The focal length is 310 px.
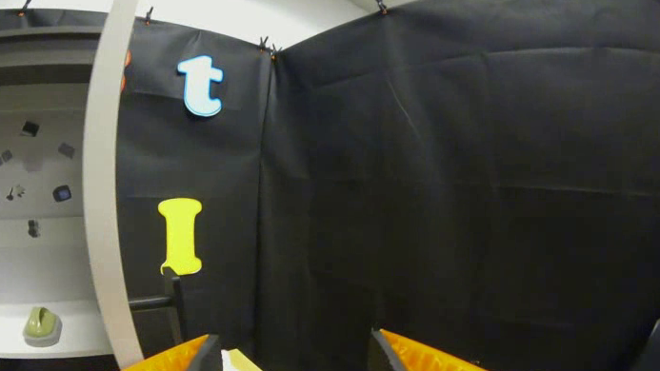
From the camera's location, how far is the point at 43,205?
476 millimetres

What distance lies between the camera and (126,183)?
0.832 meters

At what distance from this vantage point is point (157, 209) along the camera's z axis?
908mm

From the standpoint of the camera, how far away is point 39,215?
46.6 centimetres

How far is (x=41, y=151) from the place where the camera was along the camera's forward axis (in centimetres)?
47.7

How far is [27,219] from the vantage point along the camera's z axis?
44.3 cm

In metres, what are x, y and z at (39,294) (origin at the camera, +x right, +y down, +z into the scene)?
(-0.657, 0.276, 0.435)

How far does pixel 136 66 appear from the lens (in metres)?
0.837

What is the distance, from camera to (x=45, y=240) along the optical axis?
0.470 metres

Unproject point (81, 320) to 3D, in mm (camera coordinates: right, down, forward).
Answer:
(-495, 307, 423)

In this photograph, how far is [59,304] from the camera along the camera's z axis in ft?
1.497
